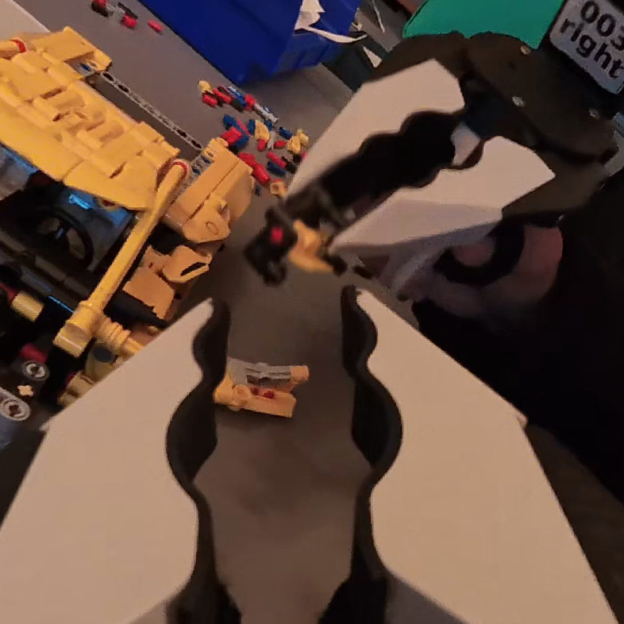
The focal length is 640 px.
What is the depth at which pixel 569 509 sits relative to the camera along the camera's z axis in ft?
0.264

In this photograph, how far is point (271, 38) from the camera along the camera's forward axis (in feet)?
1.676

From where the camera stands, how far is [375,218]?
0.651ft

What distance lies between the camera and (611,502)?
8.2 cm

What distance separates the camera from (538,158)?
0.247 meters

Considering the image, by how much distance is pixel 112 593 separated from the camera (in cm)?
6.7

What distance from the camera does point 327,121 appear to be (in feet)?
2.094

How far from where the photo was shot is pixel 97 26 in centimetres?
44.4
